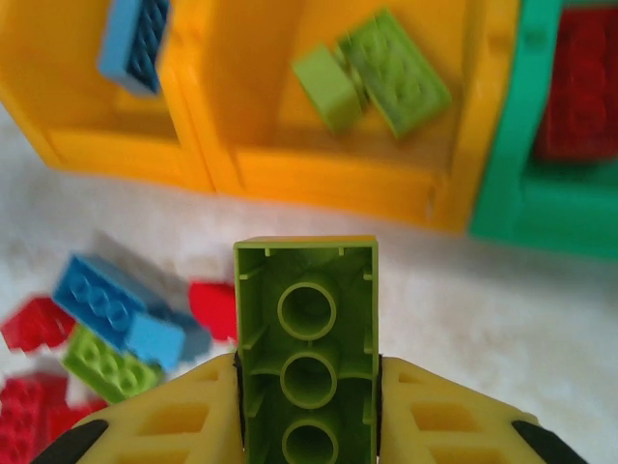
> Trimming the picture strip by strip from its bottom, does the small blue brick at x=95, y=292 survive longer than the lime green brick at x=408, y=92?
no
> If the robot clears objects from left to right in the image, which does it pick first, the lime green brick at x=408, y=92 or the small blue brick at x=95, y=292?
the small blue brick
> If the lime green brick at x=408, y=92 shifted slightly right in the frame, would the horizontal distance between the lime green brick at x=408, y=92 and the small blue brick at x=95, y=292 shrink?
no
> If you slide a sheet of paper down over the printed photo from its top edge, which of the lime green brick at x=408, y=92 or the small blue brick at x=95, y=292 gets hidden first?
the lime green brick
